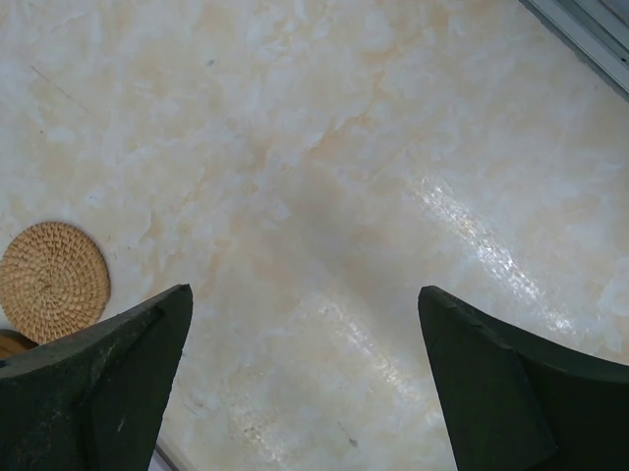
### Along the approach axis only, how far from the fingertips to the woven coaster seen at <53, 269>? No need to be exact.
10 centimeters

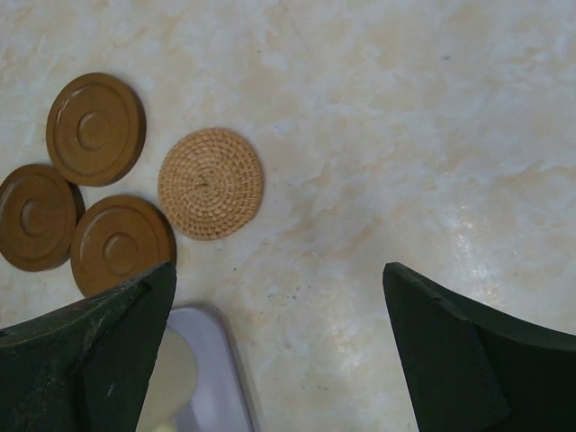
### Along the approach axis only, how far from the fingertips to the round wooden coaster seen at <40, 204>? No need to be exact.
16 centimeters

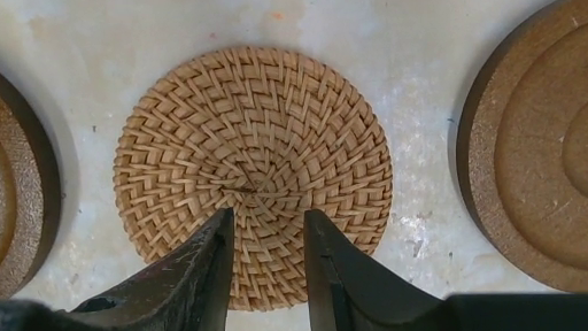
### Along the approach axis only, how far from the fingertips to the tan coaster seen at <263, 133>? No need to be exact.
3 centimeters

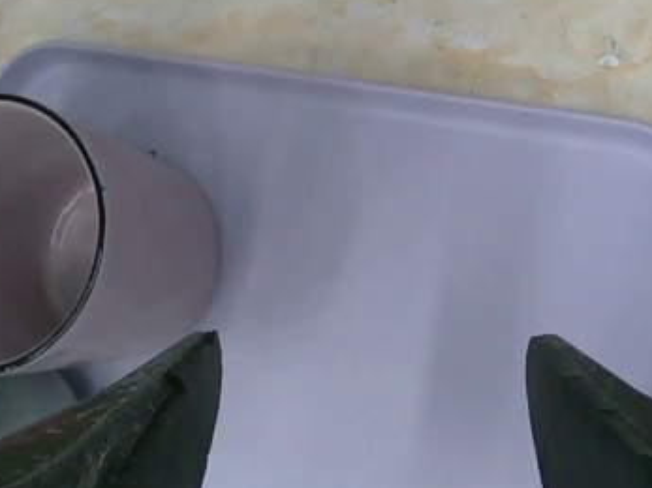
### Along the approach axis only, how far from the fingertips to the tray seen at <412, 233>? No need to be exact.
11 centimeters

